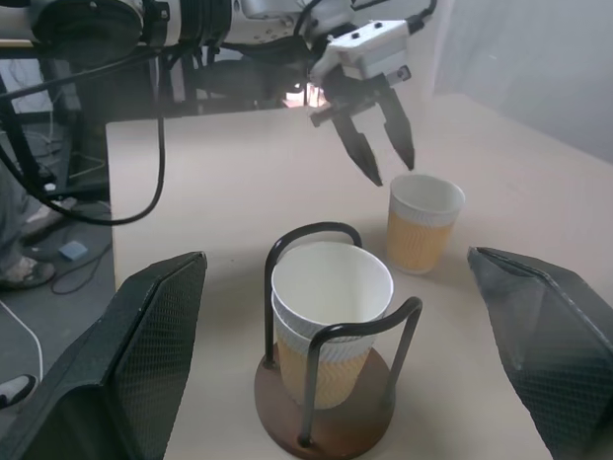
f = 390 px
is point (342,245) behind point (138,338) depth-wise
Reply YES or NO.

YES

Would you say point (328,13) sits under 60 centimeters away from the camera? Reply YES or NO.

YES

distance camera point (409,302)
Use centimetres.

20.0 centimeters

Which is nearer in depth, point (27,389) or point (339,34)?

Point (339,34)

